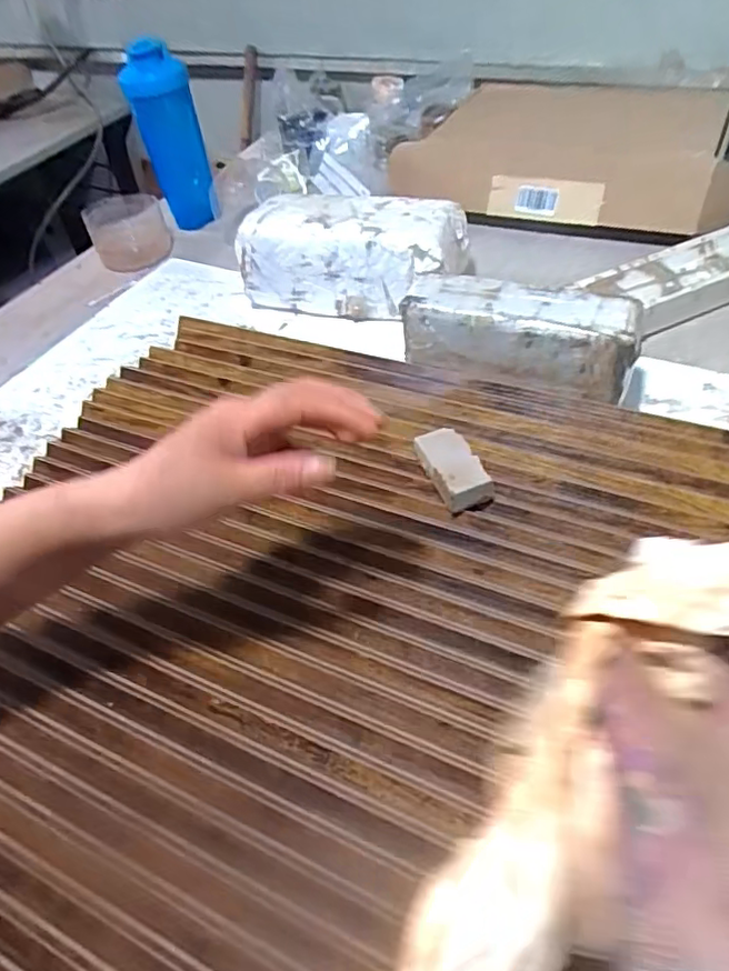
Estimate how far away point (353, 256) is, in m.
0.70
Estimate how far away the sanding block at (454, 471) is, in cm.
50.8
